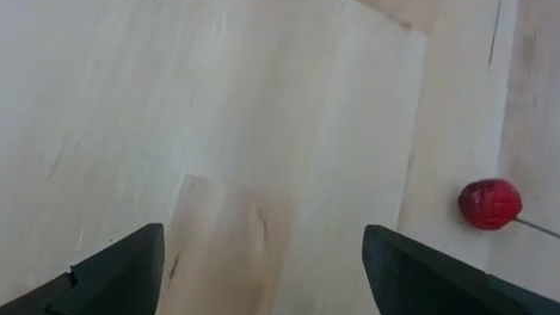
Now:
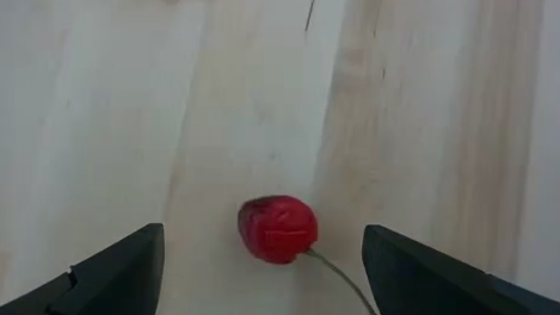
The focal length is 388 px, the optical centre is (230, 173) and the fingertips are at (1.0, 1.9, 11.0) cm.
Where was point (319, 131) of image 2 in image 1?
[498, 139]
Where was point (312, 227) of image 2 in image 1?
[520, 202]
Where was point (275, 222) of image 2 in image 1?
[501, 197]
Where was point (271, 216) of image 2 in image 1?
[498, 192]
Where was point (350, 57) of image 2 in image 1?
[515, 88]
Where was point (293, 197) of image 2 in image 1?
[505, 180]
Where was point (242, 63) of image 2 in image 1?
[450, 84]
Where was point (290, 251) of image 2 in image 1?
[509, 218]
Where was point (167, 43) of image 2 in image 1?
[404, 61]
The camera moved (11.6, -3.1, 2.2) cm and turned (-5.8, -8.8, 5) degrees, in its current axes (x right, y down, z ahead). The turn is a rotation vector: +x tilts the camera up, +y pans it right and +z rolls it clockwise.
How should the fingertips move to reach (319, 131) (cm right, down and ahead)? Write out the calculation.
Match in image 1: (498, 139)
Lens distortion: small
Corrected for the turn = (498, 139) rotated by (5.8, 8.8, -5) degrees = (597, 62)
Shift in x = 597 - 319 = 278 px
Pixels from centre = 597 - 230 = 367 px
Depth = (focal length × move right - pixels from centre × move ahead) / shift = (388 × 11.6 - 367 × 2.2) / 278 = (4500.8 - 807.4) / 278 = 3693.4 / 278 = 13.3 cm
Right of the camera = (x - centre x) × depth / focal length = (319 - 230) × 13.3 / 388 = 3.1 cm
Down from the camera = (y - centre y) × depth / focal length = (131 - 173) × 13.3 / 388 = -1.4 cm
Offset = (right, down, depth) - fingertips = (3.1, -1.4, 13.3) - (1.0, 1.9, 11.0) = (2.1, -3.3, 2.3) cm
Would the fingertips close on that exact spot? no
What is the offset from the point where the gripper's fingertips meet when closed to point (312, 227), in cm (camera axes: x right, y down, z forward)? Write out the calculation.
Match in image 1: (520, 202)
Lens distortion: small
Corrected for the turn = (520, 202) rotated by (5.8, 8.8, -5) degrees = (626, 132)
Shift in x = 626 - 312 = 314 px
Pixels from centre = 626 - 230 = 396 px
Depth = (focal length × move right - pixels from centre × move ahead) / shift = (388 × 11.6 - 396 × 2.2) / 314 = (4500.8 - 871.2) / 314 = 3629.6 / 314 = 11.6 cm
Right of the camera = (x - centre x) × depth / focal length = (312 - 230) × 11.6 / 388 = 2.5 cm
Down from the camera = (y - centre y) × depth / focal length = (227 - 173) × 11.6 / 388 = 1.6 cm
Offset = (right, down, depth) - fingertips = (2.5, 1.6, 11.6) - (1.0, 1.9, 11.0) = (1.5, -0.3, 0.6) cm
Would the fingertips close on that exact spot? maybe
